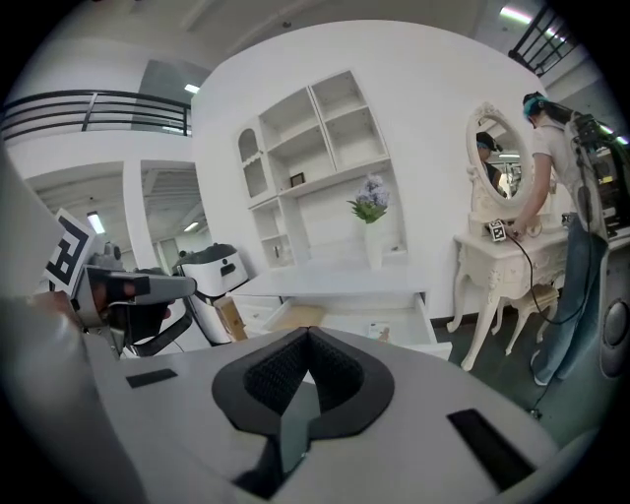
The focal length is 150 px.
> What's the distance from my viewpoint to point column 241, row 213?
about 55.2 in
> What's the distance from my viewpoint to point column 200, row 313?
about 40.9 in
> What's the distance from my viewpoint to point column 229, row 266?
about 48.2 in
> What's the distance from my viewpoint to point column 303, row 207?
about 44.3 in
> What's the distance from my viewpoint to point column 182, row 319?
about 32.8 in
> What's the distance from my viewpoint to point column 250, row 313?
about 30.9 in
> What's the distance from my viewpoint to point column 217, row 267?
about 43.5 in
> How long would a straight line from point column 229, row 266 to point column 200, row 313 be?
about 19.4 in
